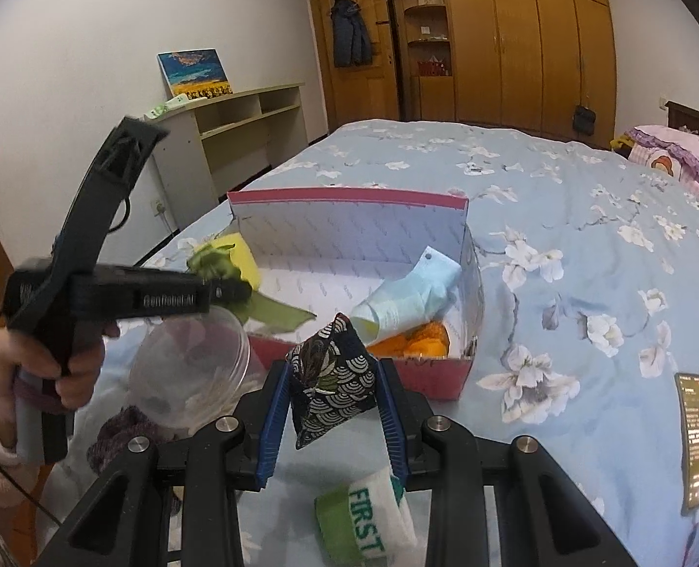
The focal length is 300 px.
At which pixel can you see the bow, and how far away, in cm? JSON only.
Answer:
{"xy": [218, 263], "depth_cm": 22.4}

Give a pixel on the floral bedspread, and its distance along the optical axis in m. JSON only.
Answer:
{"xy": [555, 197], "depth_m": 0.490}

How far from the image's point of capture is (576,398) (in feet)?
0.56

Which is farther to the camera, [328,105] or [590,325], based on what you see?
[328,105]

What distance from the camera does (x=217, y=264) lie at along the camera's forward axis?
22.3cm

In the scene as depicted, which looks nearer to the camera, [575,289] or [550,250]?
[575,289]

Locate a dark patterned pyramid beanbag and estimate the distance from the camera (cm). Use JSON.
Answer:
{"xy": [332, 382], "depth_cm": 10.8}

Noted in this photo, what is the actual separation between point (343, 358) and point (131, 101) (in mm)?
1656

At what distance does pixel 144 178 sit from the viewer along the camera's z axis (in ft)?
3.94

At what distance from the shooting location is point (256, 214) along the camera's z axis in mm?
347

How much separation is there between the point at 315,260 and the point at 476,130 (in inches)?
41.78

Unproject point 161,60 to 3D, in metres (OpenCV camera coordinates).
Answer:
(-0.983, -1.213, 1.036)

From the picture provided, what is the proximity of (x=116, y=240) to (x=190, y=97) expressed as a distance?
881 millimetres

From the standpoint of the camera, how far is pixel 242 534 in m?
0.14

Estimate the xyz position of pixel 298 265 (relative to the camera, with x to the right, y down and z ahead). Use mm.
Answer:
(-61, -22, 356)

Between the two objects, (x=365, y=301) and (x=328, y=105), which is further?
(x=328, y=105)

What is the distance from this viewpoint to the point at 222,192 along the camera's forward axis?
1801 mm

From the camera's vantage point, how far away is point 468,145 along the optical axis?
2.633ft

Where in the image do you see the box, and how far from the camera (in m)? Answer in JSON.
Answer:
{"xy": [433, 370], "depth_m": 0.185}

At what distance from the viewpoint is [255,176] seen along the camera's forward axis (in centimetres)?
209.8

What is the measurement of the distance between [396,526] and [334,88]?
3.59 m
